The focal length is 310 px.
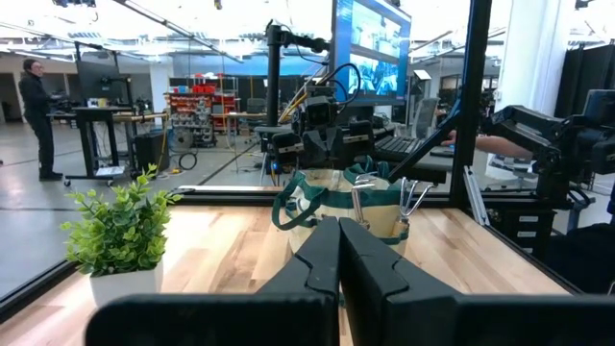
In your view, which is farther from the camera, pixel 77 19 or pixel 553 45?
pixel 77 19

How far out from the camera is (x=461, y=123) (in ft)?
2.264

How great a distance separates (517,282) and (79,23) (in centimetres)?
525.6

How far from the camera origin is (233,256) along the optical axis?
19.25 inches

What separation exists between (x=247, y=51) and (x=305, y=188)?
4.266m

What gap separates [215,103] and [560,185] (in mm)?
4034

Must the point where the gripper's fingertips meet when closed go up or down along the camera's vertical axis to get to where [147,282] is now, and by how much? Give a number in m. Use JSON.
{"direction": "down", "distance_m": 0.101}

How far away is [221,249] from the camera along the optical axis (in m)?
0.510

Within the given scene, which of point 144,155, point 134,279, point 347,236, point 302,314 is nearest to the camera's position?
point 302,314

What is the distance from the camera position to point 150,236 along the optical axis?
345 mm

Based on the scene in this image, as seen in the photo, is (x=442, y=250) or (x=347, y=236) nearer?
(x=347, y=236)

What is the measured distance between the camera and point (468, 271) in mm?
469

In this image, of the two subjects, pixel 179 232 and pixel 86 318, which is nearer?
pixel 86 318

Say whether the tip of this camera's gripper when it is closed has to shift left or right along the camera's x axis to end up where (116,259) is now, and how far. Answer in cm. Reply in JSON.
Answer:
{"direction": "left", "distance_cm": 22.1}

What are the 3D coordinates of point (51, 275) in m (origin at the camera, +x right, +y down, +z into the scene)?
(-0.346, 0.133, 0.411)

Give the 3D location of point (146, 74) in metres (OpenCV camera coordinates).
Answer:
(-2.141, -1.322, 4.041)

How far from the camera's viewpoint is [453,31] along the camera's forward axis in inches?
147.22

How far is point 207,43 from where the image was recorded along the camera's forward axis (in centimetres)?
409.7

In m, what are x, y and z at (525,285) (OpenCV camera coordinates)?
(0.301, 0.155, 0.431)

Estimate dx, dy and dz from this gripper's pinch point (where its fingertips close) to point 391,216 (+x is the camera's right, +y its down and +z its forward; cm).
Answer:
(8.8, 3.1, 26.7)

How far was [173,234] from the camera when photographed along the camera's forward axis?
1.853 feet

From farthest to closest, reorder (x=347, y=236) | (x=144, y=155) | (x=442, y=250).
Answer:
(x=144, y=155), (x=442, y=250), (x=347, y=236)

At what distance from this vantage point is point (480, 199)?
65.6 cm

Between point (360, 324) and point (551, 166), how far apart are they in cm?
79.8

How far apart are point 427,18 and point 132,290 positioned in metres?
4.241

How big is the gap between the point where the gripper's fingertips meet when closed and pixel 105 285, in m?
0.334

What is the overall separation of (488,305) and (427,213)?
27.29 inches
